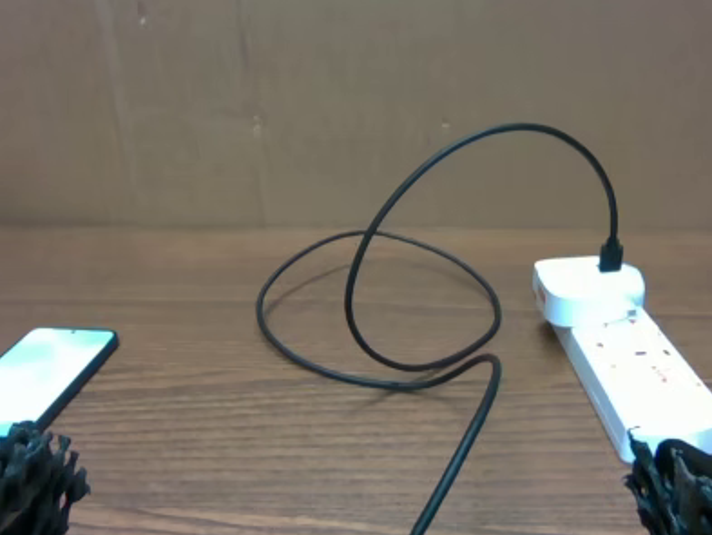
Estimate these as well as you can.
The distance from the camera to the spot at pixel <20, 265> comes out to 590 mm.
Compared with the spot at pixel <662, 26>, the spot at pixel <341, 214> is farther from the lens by 121 mm.
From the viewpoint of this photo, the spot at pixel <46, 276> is 567 mm away.
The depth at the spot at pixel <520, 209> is 604 mm.
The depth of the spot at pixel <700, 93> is 530 mm.
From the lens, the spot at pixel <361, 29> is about 540 mm away.
